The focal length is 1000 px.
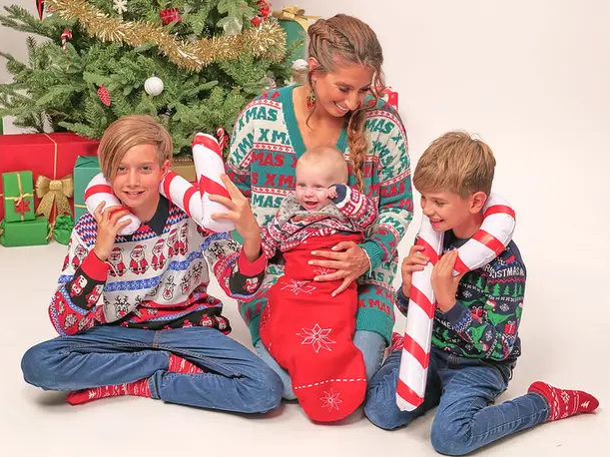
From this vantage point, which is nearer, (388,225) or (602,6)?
(388,225)

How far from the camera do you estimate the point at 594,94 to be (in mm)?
6462

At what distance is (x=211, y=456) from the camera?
293 centimetres

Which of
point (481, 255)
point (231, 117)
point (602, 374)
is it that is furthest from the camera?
point (231, 117)

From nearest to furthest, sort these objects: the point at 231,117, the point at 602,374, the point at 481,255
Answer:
the point at 481,255, the point at 602,374, the point at 231,117

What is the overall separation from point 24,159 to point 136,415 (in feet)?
6.43

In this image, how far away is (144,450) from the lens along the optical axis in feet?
9.65

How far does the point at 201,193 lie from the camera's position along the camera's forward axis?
307 cm

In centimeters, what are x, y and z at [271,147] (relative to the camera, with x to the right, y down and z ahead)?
(-12, -28, 346)

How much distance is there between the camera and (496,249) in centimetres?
296

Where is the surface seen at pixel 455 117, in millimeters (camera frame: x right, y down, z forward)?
(965, -712, 6381)

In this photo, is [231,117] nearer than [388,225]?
No

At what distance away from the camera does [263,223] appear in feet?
11.6

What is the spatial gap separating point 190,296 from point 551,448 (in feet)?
4.15

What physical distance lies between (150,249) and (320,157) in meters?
0.63

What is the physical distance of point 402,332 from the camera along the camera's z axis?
385 cm

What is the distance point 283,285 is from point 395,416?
1.87ft

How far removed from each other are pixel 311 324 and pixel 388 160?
2.24ft

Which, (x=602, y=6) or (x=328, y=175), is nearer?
(x=328, y=175)

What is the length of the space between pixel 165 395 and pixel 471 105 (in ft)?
12.6

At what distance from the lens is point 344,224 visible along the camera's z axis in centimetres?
331

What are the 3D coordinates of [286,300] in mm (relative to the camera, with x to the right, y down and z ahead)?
(-62, 236, 3252)

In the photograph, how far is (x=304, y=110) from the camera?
347 centimetres
